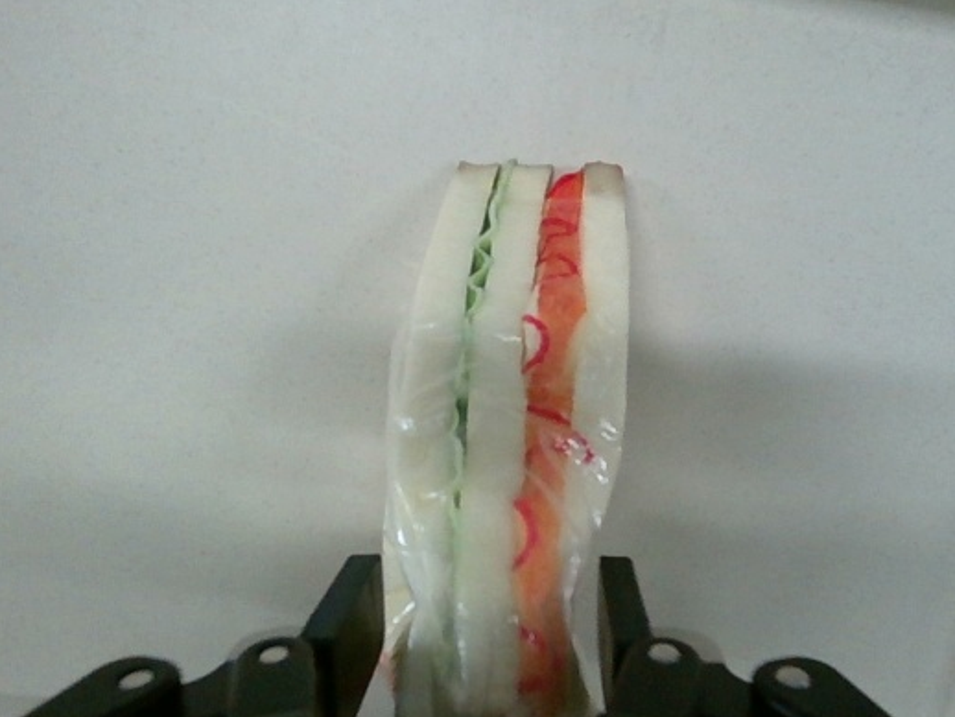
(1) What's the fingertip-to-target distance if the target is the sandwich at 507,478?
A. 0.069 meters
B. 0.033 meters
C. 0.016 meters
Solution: B
